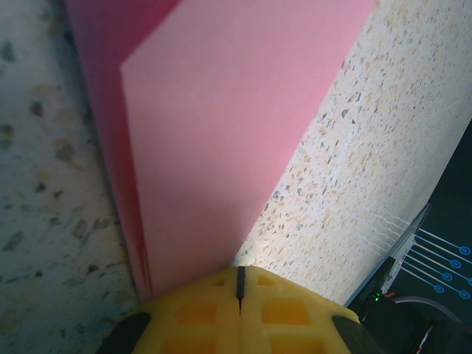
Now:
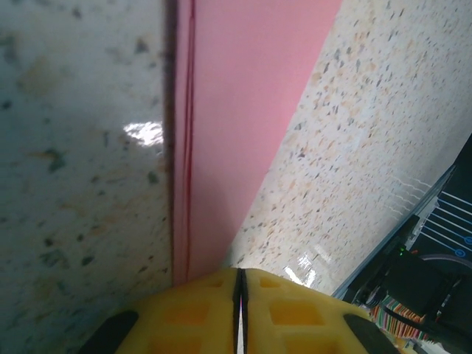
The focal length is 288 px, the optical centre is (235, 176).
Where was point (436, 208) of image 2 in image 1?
[414, 244]
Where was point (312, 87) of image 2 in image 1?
[252, 223]
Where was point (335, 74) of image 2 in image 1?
[275, 204]
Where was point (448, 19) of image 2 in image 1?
[387, 123]
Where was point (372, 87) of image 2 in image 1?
[317, 196]
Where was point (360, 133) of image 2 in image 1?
[310, 229]
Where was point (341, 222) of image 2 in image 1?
hidden
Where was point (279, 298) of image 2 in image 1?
on the gripper
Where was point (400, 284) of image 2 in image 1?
[377, 330]
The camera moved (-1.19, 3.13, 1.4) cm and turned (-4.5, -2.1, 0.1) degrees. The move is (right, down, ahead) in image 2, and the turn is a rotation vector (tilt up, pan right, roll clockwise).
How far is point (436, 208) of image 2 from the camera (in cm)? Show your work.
In image 1: (414, 244)
Lens distortion: small
Without the rotation = (414, 244) rotated by (4.5, 2.1, -0.1) degrees = (426, 222)
Parallax in y = 222 - 208 = 14 px
Pixels from centre = 222 - 176 = 46 px
Depth = (focal length * move down - pixels from centre * move ahead) / parallax = (288 * 3.13 - 46 * 1.4) / 14 = (901.44 - 64.4) / 14 = 837.04 / 14 = 59.8 cm
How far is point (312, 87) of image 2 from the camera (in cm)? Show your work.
In image 1: (252, 223)
Lens distortion: small
Without the rotation = (252, 223) rotated by (4.5, 2.1, -0.1) degrees = (262, 200)
Parallax in y = 200 - 87 = 113 px
Pixels from centre = 200 - 176 = 24 px
Depth = (focal length * move down - pixels from centre * move ahead) / parallax = (288 * 3.13 - 24 * 1.4) / 113 = (901.44 - 33.6) / 113 = 867.84 / 113 = 7.7 cm
